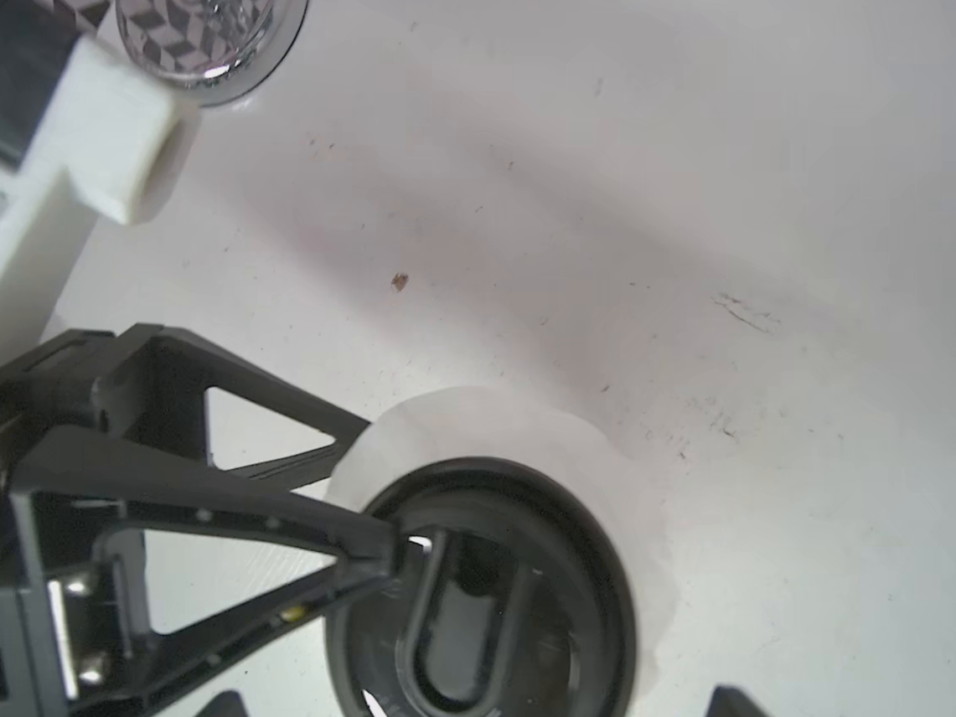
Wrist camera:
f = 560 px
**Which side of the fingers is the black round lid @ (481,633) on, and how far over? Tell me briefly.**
For the black round lid @ (481,633): 1.3 cm right.

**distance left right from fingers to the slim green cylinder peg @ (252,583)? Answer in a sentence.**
No slim green cylinder peg in view, so I can't say.

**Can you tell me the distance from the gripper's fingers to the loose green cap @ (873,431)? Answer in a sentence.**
The camera can't see the loose green cap from here.

